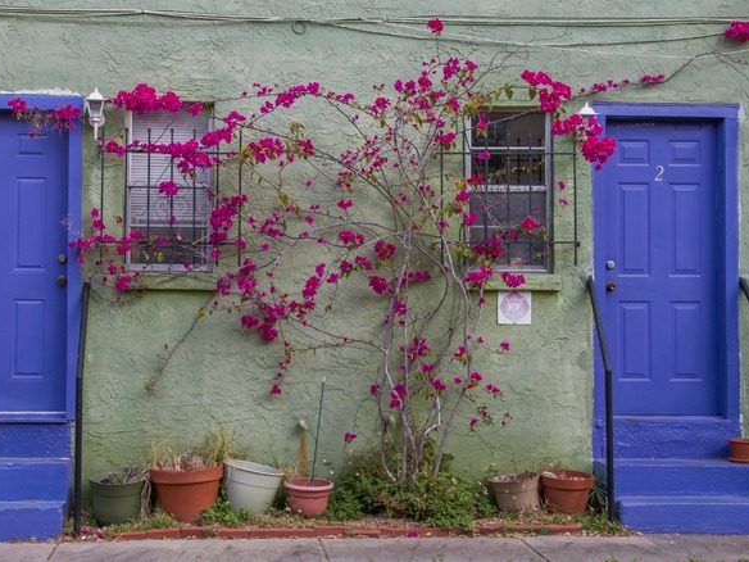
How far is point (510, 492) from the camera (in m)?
6.281
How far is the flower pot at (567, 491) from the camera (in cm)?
627.3
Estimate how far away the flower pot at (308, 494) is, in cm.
615.6
